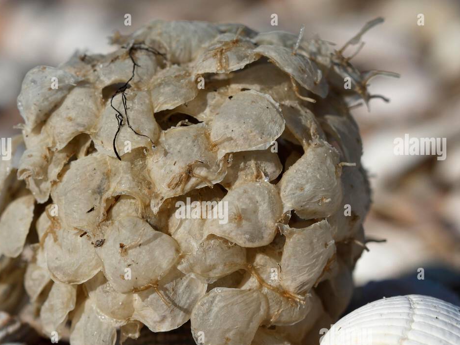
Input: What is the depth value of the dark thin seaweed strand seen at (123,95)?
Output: That's 6.7 in.
